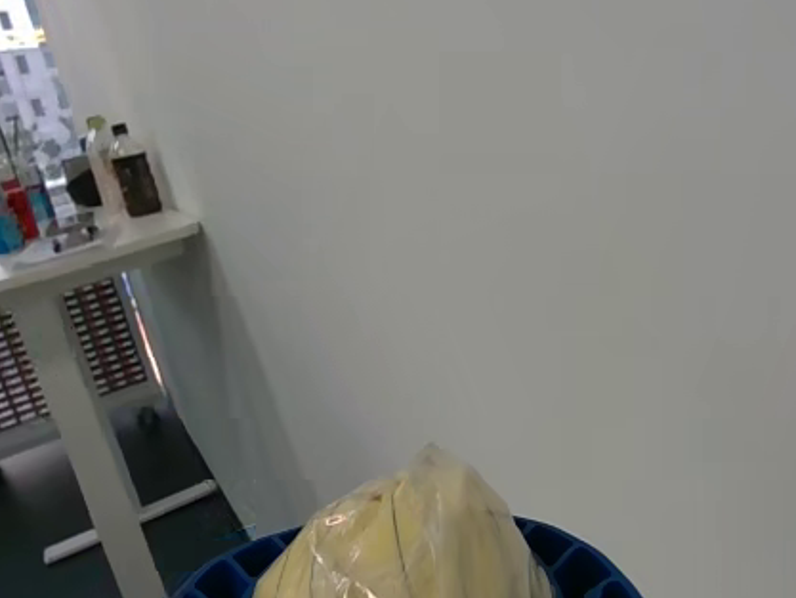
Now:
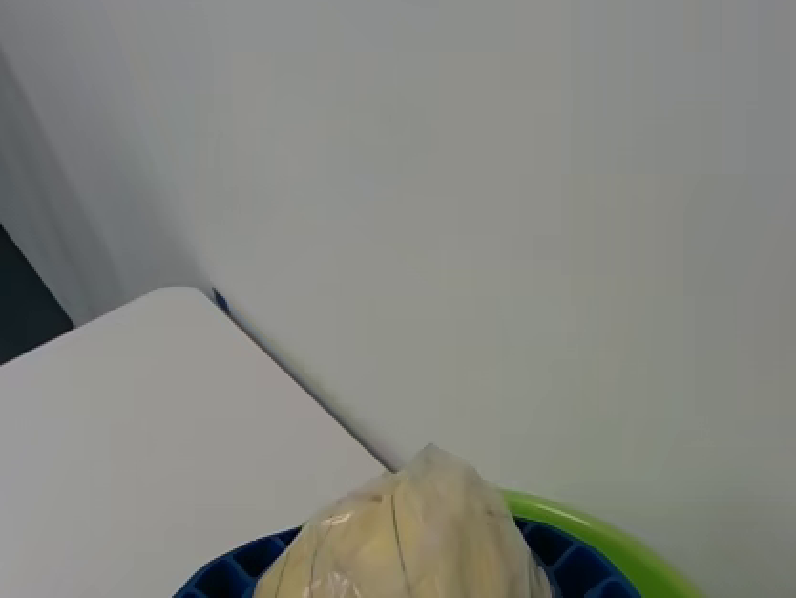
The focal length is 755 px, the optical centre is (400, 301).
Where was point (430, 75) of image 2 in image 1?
[623, 425]
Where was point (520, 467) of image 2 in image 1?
out of view
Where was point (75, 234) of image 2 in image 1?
[297, 507]
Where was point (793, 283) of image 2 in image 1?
out of view
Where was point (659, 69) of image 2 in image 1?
out of view
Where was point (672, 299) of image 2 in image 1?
out of view
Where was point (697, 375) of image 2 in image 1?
out of view
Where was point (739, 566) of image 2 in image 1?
out of view
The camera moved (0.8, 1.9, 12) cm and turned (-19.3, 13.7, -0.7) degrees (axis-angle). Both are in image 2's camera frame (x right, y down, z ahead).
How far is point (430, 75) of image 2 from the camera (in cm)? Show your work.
In image 1: (623, 425)
Lens distortion: small
Corrected for the turn = (623, 425) rotated by (19.3, -13.7, 0.7) degrees = (435, 169)
Disparity in y = 169 − 75 = 94 px
Pixels from centre = 169 − 301 = -132 px
Depth = (focal length × move down − pixels from centre × move ahead) / disparity = (755 × 1.9 − (-132) × 12) / 94 = (1434.5 − (-1584)) / 94 = 3018.5 / 94 = 32.1 cm
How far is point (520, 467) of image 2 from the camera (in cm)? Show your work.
In image 1: out of view, so can't triangulate
Depth ≈ 41.1 cm
